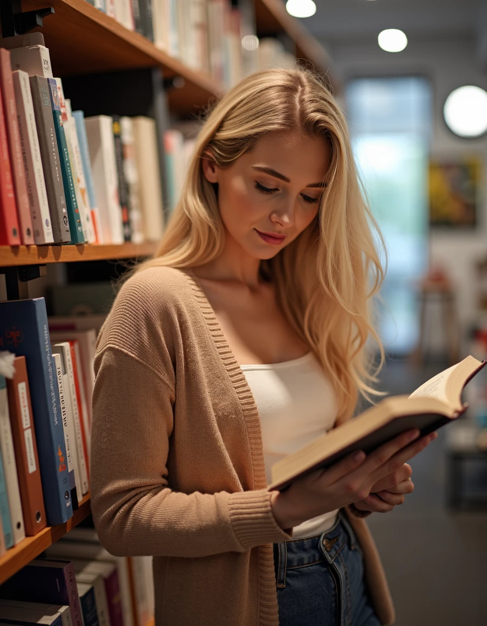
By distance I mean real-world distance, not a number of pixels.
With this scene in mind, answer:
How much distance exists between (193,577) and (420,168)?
644 centimetres

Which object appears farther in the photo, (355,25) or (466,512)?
(355,25)

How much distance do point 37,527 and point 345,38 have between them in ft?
21.7

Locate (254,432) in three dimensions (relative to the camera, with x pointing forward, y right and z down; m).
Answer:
(1.07, 0.02, 0.22)

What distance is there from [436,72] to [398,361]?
323 cm

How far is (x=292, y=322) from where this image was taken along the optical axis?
4.57ft

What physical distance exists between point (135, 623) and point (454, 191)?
20.5 ft

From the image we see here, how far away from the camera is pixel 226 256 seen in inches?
50.3

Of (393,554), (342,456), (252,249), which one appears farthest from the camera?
(393,554)

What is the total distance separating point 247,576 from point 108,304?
682mm

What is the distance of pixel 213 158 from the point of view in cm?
121

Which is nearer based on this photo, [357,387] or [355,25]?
[357,387]

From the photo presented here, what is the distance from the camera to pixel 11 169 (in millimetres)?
909

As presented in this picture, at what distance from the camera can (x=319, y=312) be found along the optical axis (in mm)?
1371

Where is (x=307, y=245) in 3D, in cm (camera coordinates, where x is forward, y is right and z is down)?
(142, 15, -16)

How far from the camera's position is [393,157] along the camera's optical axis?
6.80m

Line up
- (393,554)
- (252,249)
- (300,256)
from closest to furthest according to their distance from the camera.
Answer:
(252,249)
(300,256)
(393,554)

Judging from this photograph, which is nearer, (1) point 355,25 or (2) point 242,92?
(2) point 242,92

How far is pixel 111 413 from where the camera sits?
3.18 feet

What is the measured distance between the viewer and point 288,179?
1.13m

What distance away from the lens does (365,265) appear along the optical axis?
53.4 inches

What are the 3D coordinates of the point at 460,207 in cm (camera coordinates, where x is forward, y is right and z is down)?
(666, 244, -119)

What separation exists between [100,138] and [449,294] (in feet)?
19.1
